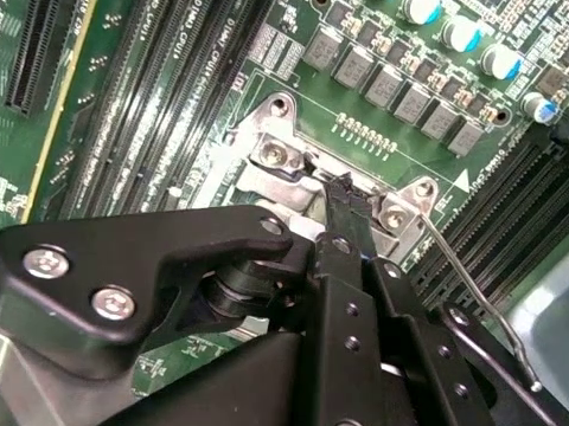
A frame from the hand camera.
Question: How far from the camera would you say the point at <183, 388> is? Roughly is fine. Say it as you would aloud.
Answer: Seven centimetres

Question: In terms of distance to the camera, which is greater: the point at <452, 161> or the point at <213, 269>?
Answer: The point at <452, 161>

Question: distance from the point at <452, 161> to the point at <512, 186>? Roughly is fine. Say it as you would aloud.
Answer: Two centimetres

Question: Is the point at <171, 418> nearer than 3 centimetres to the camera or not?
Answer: No

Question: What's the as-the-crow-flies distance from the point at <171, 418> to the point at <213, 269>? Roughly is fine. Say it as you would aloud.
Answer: Four centimetres

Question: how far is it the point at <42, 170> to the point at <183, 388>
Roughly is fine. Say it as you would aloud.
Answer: Eight centimetres

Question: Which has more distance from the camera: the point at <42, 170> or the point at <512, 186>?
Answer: The point at <512, 186>

